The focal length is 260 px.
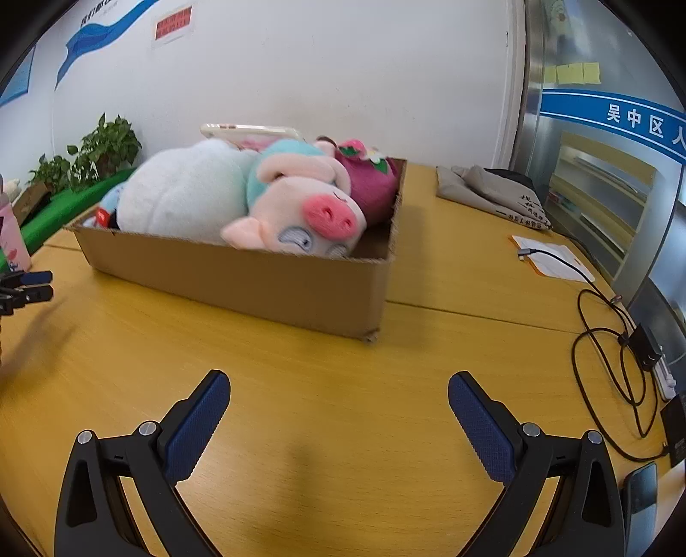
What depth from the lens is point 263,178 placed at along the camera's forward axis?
0.20m

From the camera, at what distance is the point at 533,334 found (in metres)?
0.22

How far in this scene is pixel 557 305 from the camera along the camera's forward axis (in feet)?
0.83

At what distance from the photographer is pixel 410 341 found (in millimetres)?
225

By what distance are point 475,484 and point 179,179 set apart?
0.36 m

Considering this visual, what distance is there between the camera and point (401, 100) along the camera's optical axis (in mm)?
676

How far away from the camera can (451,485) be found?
0.13m

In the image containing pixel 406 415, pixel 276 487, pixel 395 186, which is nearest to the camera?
pixel 276 487

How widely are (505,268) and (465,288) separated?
90 mm

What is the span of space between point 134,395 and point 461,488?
9.36 inches

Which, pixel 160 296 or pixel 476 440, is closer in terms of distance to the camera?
pixel 476 440

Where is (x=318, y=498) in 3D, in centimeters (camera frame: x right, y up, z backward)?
(-1.3, -12.2, -12.5)

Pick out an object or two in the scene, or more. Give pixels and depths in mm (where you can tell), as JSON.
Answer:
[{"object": "pale case", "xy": [253, 130]}, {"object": "adapter", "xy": [643, 342]}, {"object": "pink bottle", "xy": [13, 231]}, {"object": "shallow cardboard box", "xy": [266, 282], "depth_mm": 190}, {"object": "pink pig plush", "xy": [300, 210], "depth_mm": 180}, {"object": "magenta plush", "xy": [373, 184], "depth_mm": 285}]

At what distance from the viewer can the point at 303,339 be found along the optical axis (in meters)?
0.22

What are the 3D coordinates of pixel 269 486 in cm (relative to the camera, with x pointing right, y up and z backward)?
(-4.3, -11.7, -12.7)

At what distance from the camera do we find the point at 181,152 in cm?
22.0

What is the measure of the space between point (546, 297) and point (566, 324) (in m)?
0.05

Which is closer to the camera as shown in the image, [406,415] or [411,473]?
[411,473]
